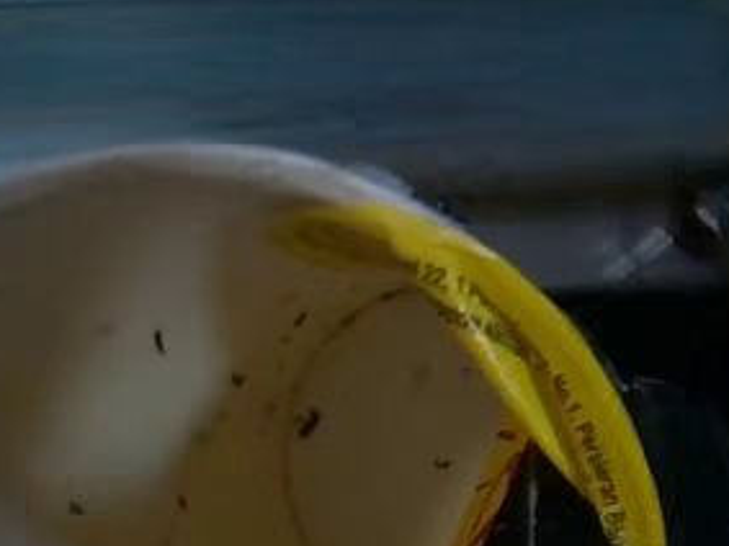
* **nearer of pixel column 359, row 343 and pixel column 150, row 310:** pixel column 150, row 310
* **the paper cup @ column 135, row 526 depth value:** 13.9 centimeters
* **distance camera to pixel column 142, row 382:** 13.4 centimeters
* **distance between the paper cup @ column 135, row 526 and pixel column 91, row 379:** 2.3 centimeters
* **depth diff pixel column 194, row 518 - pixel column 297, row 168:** 6.8 centimeters
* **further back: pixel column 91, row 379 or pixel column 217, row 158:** pixel column 91, row 379
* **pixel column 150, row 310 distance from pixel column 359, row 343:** 3.8 centimeters
